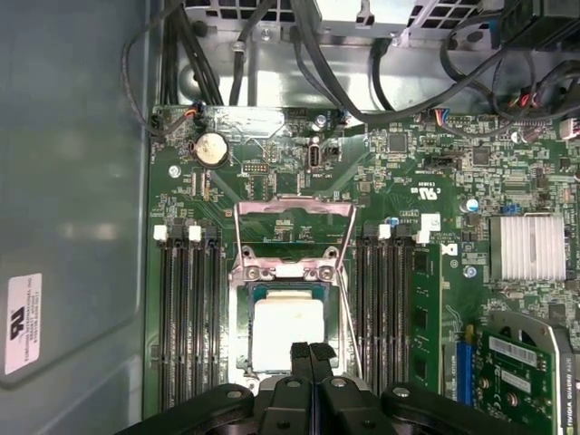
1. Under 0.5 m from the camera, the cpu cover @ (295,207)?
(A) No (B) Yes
(B) Yes
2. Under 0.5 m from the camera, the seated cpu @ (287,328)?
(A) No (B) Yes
(B) Yes
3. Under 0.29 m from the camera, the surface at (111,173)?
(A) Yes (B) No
(A) Yes
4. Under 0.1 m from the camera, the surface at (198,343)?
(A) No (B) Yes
(A) No
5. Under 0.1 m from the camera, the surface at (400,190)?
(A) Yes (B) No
(B) No
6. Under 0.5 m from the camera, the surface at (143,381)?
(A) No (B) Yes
(B) Yes
